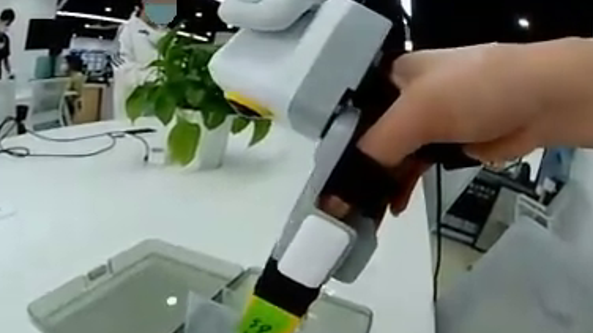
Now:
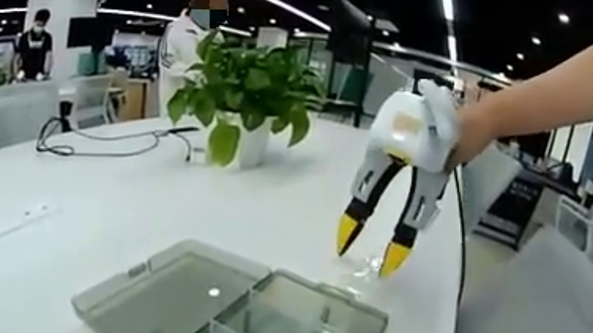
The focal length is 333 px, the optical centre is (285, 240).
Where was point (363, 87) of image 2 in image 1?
hidden
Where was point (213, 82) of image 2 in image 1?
[174, 80]
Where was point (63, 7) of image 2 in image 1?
[25, 7]
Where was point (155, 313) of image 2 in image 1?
[120, 318]
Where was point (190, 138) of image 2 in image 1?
[147, 138]
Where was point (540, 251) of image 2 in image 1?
[516, 246]
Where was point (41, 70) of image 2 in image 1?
[0, 73]
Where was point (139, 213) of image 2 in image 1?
[97, 214]
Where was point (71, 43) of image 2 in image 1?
[29, 45]
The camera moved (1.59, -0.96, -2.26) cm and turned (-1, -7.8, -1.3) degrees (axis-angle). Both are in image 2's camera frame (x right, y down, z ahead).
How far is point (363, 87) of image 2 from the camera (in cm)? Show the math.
In image 1: hidden, so can't triangulate
Depth ≈ 190.3 cm
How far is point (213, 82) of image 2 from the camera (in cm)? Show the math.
In image 1: (174, 80)
Lens distortion: too large to triangulate
Depth ≈ 64.0 cm
